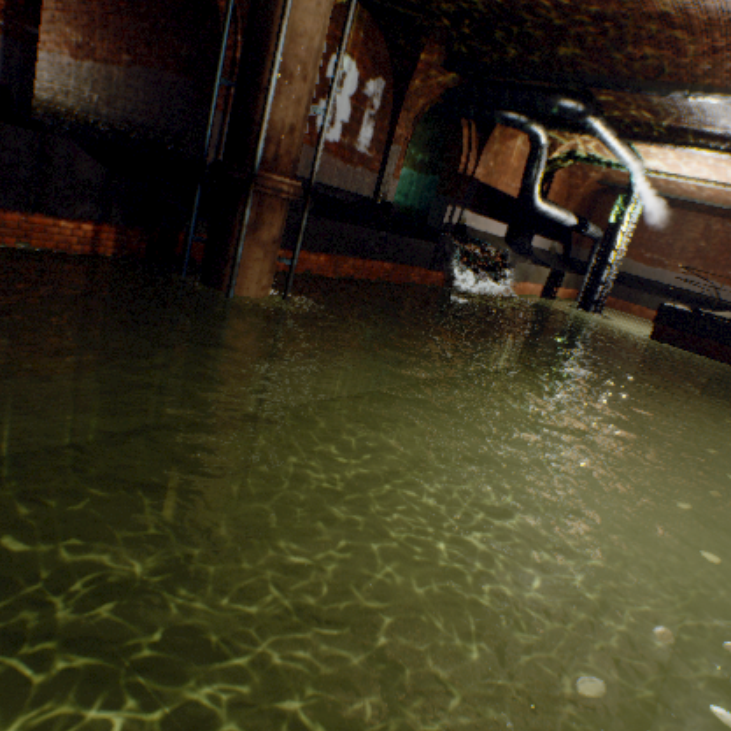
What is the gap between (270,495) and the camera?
34.7 ft

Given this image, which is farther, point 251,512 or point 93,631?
point 251,512

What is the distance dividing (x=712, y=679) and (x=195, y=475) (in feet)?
26.9

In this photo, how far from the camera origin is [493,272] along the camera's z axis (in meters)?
18.5

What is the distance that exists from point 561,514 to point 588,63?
1012 centimetres

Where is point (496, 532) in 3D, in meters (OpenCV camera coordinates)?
(2.87, 3.62, 12.08)

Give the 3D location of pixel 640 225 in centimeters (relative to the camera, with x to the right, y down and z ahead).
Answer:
(1482, -751, 2965)

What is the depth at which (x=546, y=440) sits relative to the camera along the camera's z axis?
1826 centimetres

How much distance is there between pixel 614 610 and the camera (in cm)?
986

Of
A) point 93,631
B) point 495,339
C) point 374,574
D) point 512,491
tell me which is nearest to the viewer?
point 93,631

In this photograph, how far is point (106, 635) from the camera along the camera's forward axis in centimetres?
692

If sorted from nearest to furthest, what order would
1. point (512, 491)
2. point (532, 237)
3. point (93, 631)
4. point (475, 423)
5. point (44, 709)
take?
point (44, 709), point (93, 631), point (512, 491), point (475, 423), point (532, 237)

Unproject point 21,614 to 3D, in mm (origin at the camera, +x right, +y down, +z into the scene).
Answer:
(-4059, 2954, 6782)

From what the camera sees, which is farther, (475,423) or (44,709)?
(475,423)

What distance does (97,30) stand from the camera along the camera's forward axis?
14.6 metres

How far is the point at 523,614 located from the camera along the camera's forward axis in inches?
366

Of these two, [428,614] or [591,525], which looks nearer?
[428,614]

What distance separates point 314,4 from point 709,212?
89.1ft

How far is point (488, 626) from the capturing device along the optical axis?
28.9ft

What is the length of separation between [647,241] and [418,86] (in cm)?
2011

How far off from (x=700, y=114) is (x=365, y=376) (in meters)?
10.7

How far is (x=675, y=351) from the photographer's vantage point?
18263 mm

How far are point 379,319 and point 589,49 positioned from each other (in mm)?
7455
